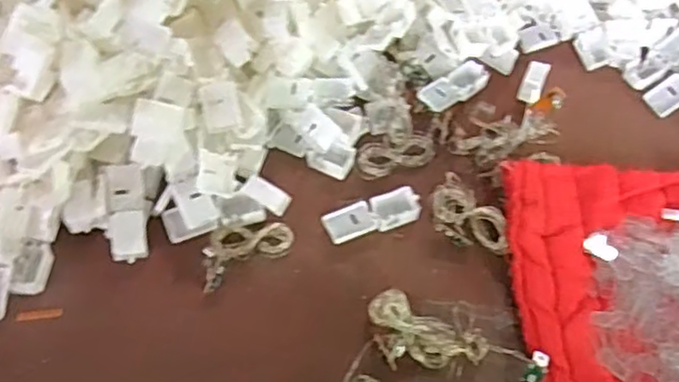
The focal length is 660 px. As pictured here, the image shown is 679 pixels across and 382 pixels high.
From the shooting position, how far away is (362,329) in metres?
0.354

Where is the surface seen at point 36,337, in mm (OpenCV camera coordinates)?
(-158, 77, 344)

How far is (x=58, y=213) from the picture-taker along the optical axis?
36.2 centimetres

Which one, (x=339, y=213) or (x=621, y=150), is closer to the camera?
(x=339, y=213)

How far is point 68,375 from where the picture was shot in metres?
0.338

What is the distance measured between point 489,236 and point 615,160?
0.347 ft

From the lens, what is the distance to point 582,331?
35.3 cm

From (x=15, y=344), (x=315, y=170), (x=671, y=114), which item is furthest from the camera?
(x=671, y=114)

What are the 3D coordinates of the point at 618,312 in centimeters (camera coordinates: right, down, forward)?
(15.3, 6.6, 36.1)

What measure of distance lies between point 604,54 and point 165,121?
1.017 ft

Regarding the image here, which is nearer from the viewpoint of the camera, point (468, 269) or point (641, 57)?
point (468, 269)

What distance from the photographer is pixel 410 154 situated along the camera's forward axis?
1.360 ft

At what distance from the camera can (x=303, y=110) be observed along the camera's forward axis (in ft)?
1.344

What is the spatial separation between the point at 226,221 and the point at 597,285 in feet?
0.695

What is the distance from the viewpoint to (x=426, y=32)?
447mm

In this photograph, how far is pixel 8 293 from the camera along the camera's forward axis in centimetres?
34.8

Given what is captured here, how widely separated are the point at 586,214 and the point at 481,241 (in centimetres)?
6.9

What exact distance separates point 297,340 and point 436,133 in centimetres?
16.0

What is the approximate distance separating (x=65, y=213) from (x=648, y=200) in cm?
34.3

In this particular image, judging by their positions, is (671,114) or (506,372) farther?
(671,114)

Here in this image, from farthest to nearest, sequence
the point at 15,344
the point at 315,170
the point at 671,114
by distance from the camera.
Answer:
the point at 671,114, the point at 315,170, the point at 15,344

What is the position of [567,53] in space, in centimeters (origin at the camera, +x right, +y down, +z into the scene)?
(16.6, -10.0, 47.8)

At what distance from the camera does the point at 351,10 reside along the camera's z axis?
16.36 inches
